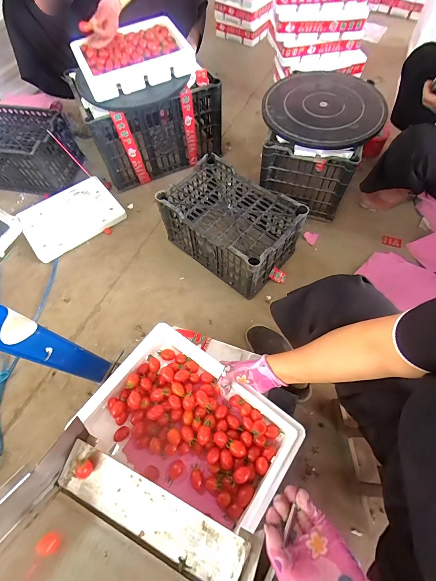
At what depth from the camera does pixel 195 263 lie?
0.975m

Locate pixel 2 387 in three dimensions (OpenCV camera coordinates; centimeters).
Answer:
(-63.0, 28.5, 81.0)

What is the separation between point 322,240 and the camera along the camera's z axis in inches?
39.26

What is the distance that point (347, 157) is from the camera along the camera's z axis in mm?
834

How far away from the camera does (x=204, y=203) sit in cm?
85.3

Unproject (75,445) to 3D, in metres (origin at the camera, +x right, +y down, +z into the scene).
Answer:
(-0.222, 0.243, 0.433)

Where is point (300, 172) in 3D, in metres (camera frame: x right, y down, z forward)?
(0.268, -0.387, 0.906)

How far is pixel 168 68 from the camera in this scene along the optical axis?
84.3 centimetres

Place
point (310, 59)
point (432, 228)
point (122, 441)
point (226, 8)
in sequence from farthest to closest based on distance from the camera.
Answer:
point (226, 8)
point (310, 59)
point (432, 228)
point (122, 441)

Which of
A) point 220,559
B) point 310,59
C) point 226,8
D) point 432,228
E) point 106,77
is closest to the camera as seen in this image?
point 220,559

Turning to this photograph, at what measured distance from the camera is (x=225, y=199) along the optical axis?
0.856m

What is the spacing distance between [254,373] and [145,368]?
0.221 metres

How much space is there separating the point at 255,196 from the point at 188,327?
46.5cm

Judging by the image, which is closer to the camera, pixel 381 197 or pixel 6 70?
pixel 381 197

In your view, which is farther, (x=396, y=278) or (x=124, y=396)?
(x=396, y=278)

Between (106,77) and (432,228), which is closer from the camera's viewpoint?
(106,77)

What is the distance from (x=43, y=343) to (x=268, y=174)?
820mm

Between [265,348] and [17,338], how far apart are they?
0.569 meters

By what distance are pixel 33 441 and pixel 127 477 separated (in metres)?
0.533

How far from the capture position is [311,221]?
1.042 meters

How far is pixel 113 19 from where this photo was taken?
2.736 ft

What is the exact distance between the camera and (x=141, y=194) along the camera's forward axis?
1094 mm

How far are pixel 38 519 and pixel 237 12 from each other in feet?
6.237
